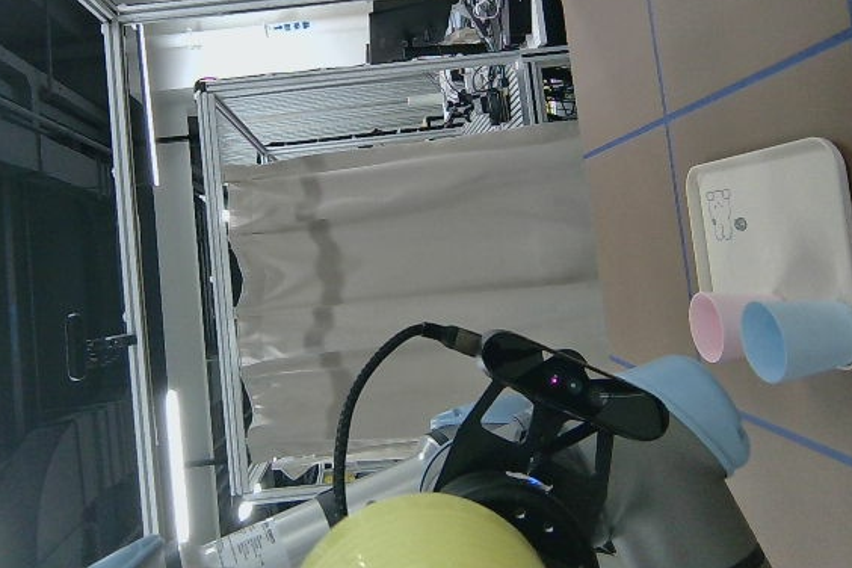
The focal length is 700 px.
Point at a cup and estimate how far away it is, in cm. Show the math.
Position in the image: (798, 339)
Edges: (799, 301), (799, 376)
Apparent size = 376 - 301 = 75 px
Real size ≈ 6.9 cm
Depth = focal length * real size / apparent size = 700 * 6.9 / 75 = 64.4 cm
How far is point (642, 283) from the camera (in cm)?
115.8
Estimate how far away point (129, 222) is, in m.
1.373
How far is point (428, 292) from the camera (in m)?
1.976
